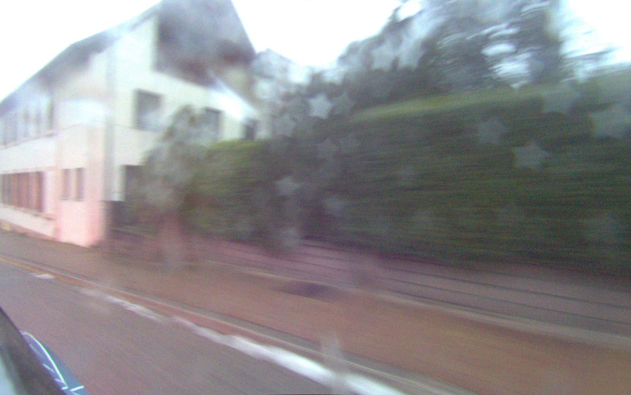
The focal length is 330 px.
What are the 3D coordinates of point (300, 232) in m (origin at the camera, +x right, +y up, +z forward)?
(-0.15, -0.54, 5.10)

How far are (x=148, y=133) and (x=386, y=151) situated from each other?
31.4ft

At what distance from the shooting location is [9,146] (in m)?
16.8

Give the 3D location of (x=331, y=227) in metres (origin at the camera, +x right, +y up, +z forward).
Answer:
(0.30, -0.44, 4.75)

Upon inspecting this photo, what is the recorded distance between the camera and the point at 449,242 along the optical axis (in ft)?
11.9

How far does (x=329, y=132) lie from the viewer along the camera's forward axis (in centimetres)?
481

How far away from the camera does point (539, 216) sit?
10.3 feet

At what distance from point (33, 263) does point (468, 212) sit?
9.18m

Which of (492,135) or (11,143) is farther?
(11,143)

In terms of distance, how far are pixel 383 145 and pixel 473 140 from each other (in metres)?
1.09

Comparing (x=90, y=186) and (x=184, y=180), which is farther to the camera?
(x=90, y=186)

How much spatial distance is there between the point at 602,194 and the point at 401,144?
196 cm

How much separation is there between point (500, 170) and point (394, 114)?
140 cm

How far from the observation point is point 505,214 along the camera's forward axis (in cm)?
330

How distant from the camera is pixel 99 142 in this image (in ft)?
32.6

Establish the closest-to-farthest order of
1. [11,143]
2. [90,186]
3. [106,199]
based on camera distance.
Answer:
[106,199] < [90,186] < [11,143]

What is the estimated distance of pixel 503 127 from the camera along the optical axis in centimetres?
333

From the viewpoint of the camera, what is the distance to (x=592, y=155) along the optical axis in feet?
9.65

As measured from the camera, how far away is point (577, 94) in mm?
3049

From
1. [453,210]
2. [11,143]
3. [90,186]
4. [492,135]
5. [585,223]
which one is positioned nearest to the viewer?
[585,223]

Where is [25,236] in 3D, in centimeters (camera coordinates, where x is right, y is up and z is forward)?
(-1223, -169, 1407)

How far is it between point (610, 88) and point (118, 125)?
11490mm
